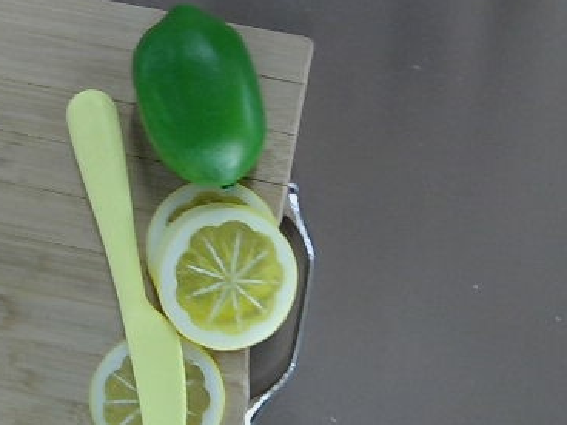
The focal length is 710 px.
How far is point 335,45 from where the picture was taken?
1.063ft

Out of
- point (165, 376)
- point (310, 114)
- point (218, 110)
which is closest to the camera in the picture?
point (218, 110)

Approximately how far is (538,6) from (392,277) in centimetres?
13.8

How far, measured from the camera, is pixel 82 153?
0.982ft

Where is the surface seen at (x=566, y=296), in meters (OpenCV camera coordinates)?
(0.126, 0.038, 0.332)

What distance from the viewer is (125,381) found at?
304 mm

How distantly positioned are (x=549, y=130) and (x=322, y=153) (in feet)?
0.33

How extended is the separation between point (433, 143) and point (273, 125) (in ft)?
0.24

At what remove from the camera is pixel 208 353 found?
30.8 cm

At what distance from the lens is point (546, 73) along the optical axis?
0.33 meters

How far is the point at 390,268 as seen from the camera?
328 millimetres

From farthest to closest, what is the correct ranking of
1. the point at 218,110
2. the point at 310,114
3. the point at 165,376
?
1. the point at 310,114
2. the point at 165,376
3. the point at 218,110

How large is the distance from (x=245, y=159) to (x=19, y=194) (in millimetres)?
107

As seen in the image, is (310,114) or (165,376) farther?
(310,114)

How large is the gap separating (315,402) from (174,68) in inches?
6.48

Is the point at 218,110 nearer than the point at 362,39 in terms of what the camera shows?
Yes

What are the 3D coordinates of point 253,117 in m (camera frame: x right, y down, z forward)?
(-0.011, -0.036, 0.268)

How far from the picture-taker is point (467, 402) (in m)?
0.33

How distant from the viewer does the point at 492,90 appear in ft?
1.07

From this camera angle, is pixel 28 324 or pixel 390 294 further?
pixel 390 294

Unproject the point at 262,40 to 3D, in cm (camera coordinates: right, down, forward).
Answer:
(-0.9, -7.4, 30.7)

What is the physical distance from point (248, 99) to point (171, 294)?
8.8 cm

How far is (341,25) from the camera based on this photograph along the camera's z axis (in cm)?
32.4
